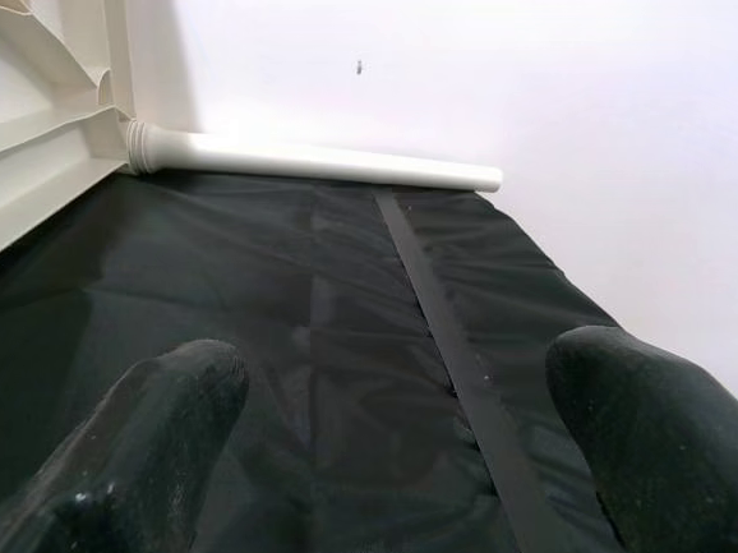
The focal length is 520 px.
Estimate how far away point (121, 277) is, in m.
0.281
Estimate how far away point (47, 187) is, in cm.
36.4
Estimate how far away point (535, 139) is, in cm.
55.2
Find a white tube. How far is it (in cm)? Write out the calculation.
Position in the image: (156, 147)
Endpoints: (128, 146), (485, 166)
Apparent size = √((485 − 128)² + (166 − 146)²) = 358 px
Actual size ≈ 34.7 cm
Depth = focal length × actual size / apparent size = 520 × 34.7 / 358 = 50.4 cm
